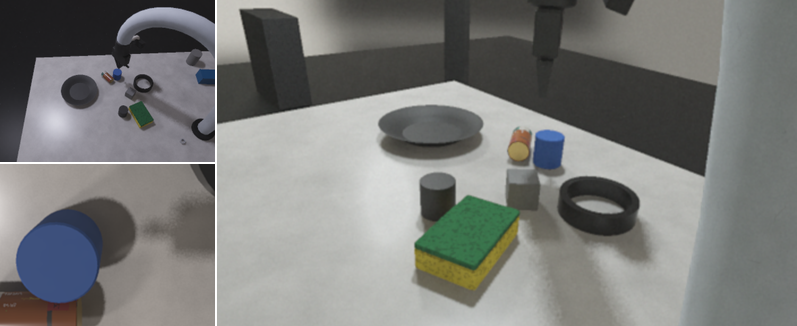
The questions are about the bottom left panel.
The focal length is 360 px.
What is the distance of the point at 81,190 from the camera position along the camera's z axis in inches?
8.59

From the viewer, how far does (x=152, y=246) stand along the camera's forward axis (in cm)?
22.6

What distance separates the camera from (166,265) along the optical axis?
0.749 feet

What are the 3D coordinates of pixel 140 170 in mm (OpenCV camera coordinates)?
(20, -44, 215)

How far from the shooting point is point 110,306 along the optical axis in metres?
0.236

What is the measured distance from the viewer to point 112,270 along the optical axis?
230mm

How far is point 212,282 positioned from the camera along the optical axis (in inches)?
9.07

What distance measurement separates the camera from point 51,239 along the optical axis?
0.180 metres

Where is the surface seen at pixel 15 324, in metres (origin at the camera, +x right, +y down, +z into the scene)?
(-0.053, 0.046, 0.205)

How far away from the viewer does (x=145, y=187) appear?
0.712 feet

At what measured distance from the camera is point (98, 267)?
0.183 m
